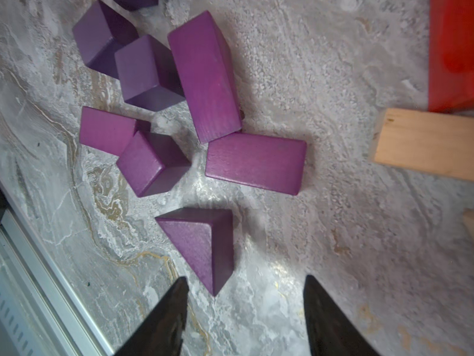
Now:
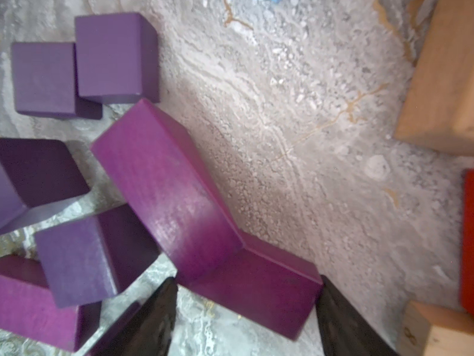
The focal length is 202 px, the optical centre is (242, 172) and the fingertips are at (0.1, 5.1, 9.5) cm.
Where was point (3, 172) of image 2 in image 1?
[106, 25]
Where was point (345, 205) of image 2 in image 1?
[324, 37]
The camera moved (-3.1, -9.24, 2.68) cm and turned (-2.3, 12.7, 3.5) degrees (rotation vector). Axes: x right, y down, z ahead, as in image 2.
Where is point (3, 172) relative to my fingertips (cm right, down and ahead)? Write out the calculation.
Same point in image 1: (106, 25)
Lens distortion: small, but non-square pixels can throw off triangulation
Depth: about 7.7 cm
Right of the camera = (x - centre x) * depth / focal length = (3 - 242) * 7.7 / 202 = -9.1 cm
Down from the camera = (y - centre y) * depth / focal length = (172 - 172) * 7.7 / 202 = 0.0 cm
Offset = (right, down, depth) - fingertips = (-9.1, 0.0, 7.7) - (0.1, 5.1, 9.5) = (-9.2, -5.1, -1.8) cm
Between the fingers? no
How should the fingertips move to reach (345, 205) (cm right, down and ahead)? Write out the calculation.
Same point in image 1: (324, 37)
Lens distortion: small, but non-square pixels can throw off triangulation
Depth: about 9.3 cm
Right of the camera = (x - centre x) * depth / focal length = (345 - 242) * 9.3 / 202 = 4.7 cm
Down from the camera = (y - centre y) * depth / focal length = (205 - 172) * 9.3 / 202 = 1.5 cm
Offset = (right, down, depth) - fingertips = (4.7, 1.5, 9.3) - (0.1, 5.1, 9.5) = (4.6, -3.6, -0.2) cm
Between the fingers? no
